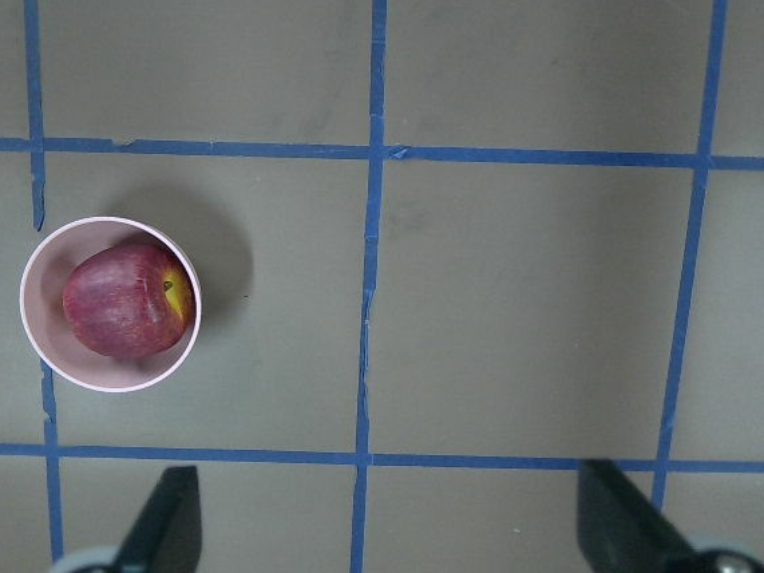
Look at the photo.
Q: After a pan to centre the bowl at (x=84, y=237) that stops halfway, on which side of centre does the bowl at (x=84, y=237) remain, right or left?
[1] left [2] right
A: 1
Q: Would the bowl at (x=84, y=237) sit on the left once the photo is rotated through 180 degrees?
[1] yes [2] no
A: 2
Q: Which way should the camera pan to bring the apple to the centre of the view, left or right?
[1] right [2] left
A: 2
